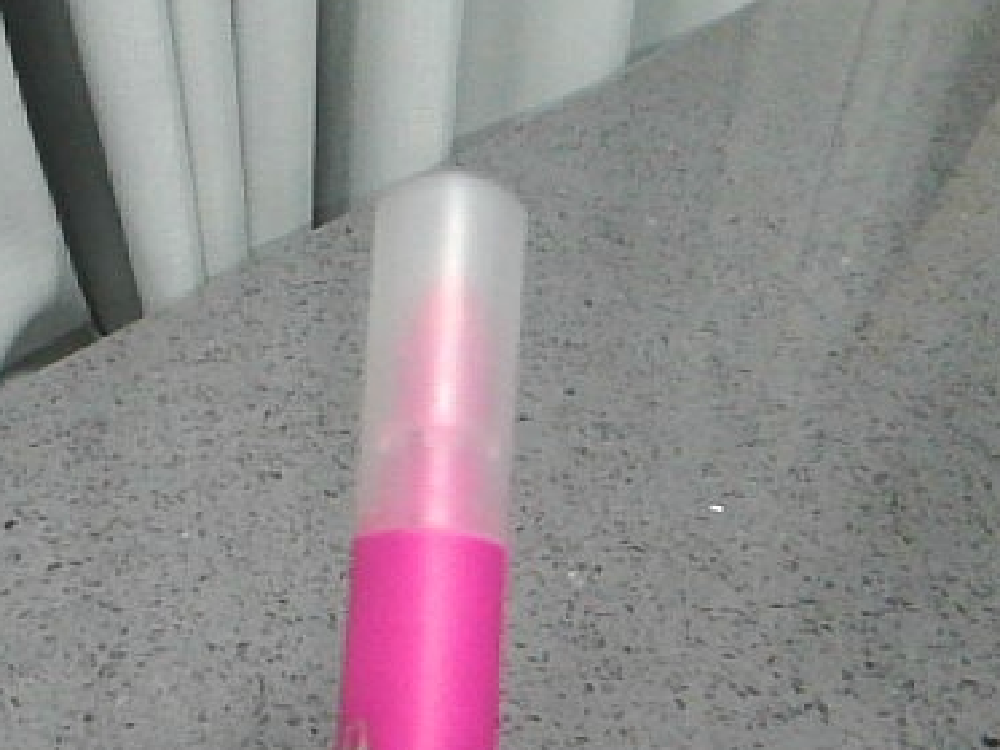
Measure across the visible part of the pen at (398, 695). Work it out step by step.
Physical span ≈ 1.4 cm
Endpoints: (342, 692), (500, 701)
Apparent span = √((500 - 342)² + (701 - 692)²) = 158 px
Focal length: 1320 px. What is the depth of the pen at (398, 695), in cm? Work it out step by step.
Distance = focal length × physical span / apparent span = 1320 × 1.4 / 158 = 11.7 cm
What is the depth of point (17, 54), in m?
0.36
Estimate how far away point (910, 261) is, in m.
0.45
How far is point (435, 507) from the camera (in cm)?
11.8
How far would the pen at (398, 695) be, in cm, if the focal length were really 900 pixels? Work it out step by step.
Distance = focal length × physical span / apparent span = 900 × 1.4 / 158 = 8.0 cm
